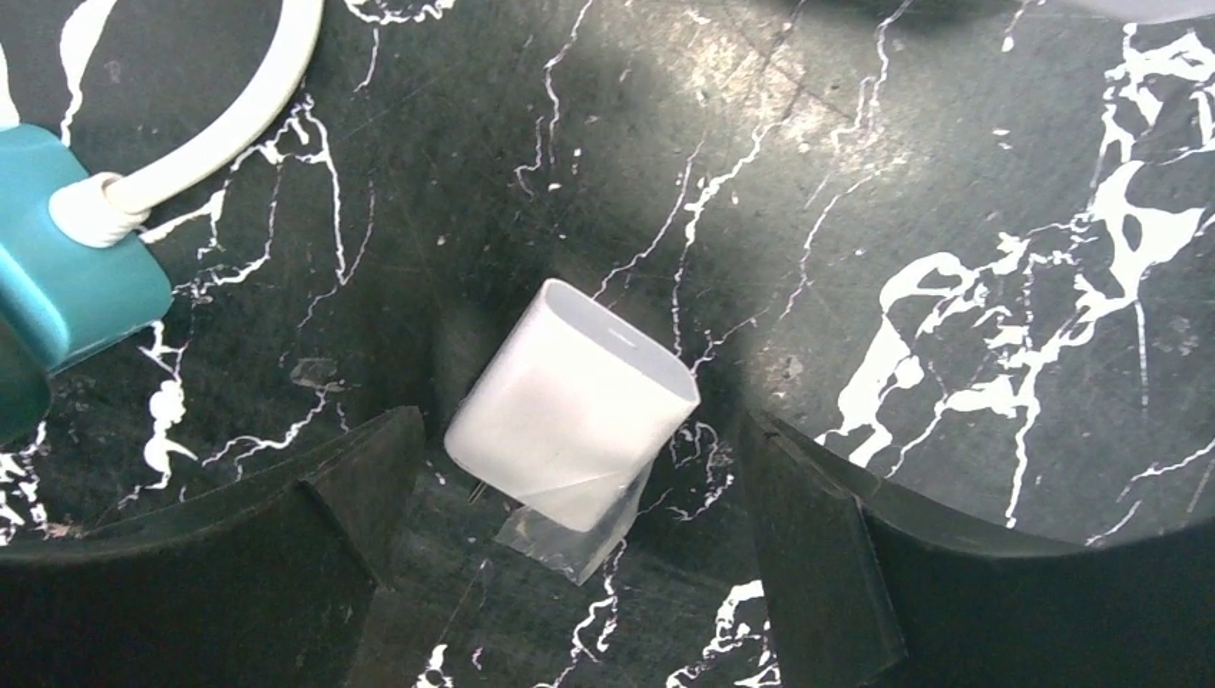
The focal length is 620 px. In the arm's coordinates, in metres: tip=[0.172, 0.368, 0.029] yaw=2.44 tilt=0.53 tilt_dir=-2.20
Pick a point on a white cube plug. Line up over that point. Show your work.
White cube plug: at (573, 403)
Spot straight below the gripper: (575, 423)
Gap right in the picture: about 0.000 m
Gap up in the picture: about 0.012 m
Picture right, in the arm's axes = (cos(yaw), sin(yaw)) = (cos(2.44), sin(2.44)) = (-0.764, 0.645)
Picture up, in the arm's axes = (-sin(yaw), cos(yaw)) = (-0.645, -0.764)
Move = gap right * picture right + gap up * picture up = 0.000 * (-0.764, 0.645) + 0.012 * (-0.645, -0.764) = (-0.008, -0.009) m
New position = tip + move = (0.172, 0.368) + (-0.008, -0.009) = (0.164, 0.359) m
Distance to move = sqrt((-0.008)^2 + (-0.009)^2) = 0.012 m
Lined up before moving (within 0.02 m)? 0.012 < 0.02, so yes
